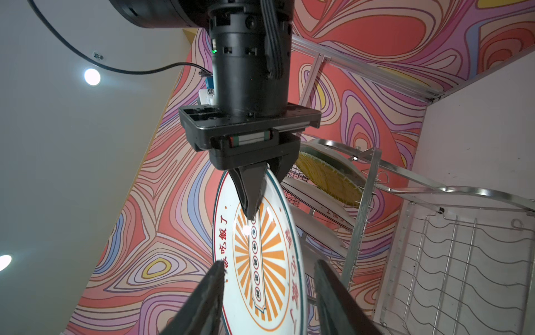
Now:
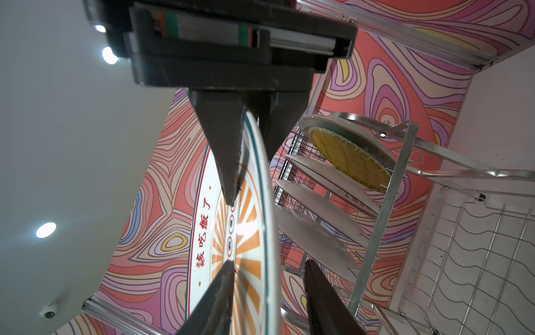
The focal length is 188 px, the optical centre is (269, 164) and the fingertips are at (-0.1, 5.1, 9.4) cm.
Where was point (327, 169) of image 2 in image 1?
[310, 189]
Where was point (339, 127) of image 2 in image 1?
[318, 152]
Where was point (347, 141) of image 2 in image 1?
[326, 164]
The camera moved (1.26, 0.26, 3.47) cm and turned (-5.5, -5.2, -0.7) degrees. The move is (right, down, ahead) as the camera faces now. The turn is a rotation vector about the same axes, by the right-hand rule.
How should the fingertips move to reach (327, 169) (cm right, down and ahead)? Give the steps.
Same point in image 1: (310, 189)
Lens distortion: small
Corrected for the turn = (310, 189) rotated by (5.5, 5.2, 0.7) degrees = (328, 172)
Parallax in y = 172 - 169 = 3 px, too small to triangulate
Depth: about 27.6 cm
Right of the camera = (x - centre x) * depth / focal length = (327 - 269) * 27.6 / 188 = 8.5 cm
Down from the camera = (y - centre y) * depth / focal length = (169 - 164) * 27.6 / 188 = 0.7 cm
From the fingertips = (right, down, depth) - fingertips = (8.5, 0.7, 27.6) - (-0.1, 5.1, 9.4) = (8.6, -4.4, 18.2) cm
Would the fingertips close on that exact spot? no
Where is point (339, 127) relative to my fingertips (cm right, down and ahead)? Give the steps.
Same point in image 1: (318, 152)
Lens distortion: small
Corrected for the turn = (318, 152) rotated by (5.5, 5.2, 0.7) degrees = (338, 134)
Parallax in y = 134 - 127 = 7 px, too small to triangulate
Depth: about 27.6 cm
Right of the camera: about 10.3 cm
Down from the camera: about -5.0 cm
From the fingertips = (right, down, depth) - fingertips = (10.3, -5.0, 27.6) - (-0.1, 5.1, 9.4) = (10.4, -10.1, 18.2) cm
Would the fingertips close on that exact spot? no
